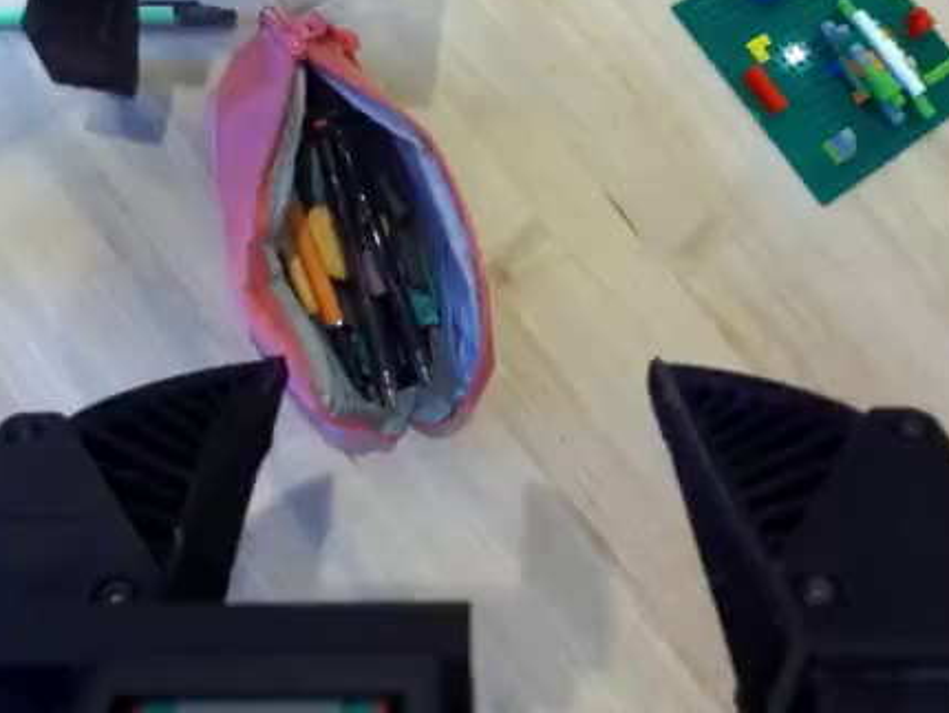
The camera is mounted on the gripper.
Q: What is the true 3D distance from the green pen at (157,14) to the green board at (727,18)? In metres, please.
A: Around 0.350 metres, point to point.
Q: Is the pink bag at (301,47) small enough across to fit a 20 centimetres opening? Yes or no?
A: Yes.
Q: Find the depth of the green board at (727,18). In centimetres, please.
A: It's about 52.4 centimetres away.
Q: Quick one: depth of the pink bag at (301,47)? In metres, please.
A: The pink bag at (301,47) sits about 0.360 metres away.
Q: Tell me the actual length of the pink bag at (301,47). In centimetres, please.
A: It measures roughly 20.7 centimetres.
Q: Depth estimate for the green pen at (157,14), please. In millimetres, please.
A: It's roughly 450 millimetres from the lens.
